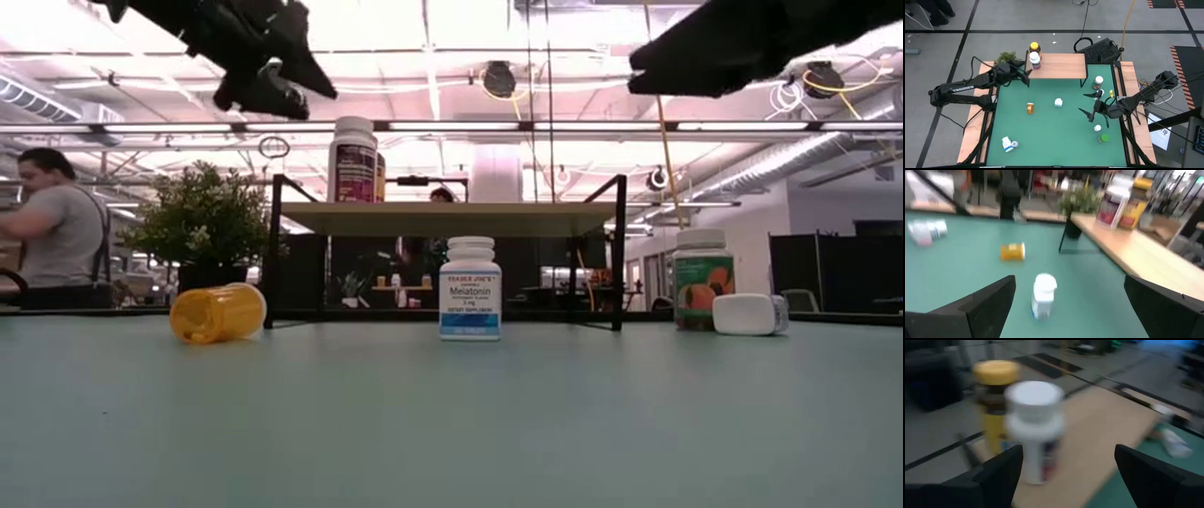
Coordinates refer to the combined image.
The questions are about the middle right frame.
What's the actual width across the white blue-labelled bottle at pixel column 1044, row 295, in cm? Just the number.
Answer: 4.1
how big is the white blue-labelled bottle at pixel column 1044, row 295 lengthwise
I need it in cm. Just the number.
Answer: 9.3
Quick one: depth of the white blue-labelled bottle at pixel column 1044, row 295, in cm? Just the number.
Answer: 27.8
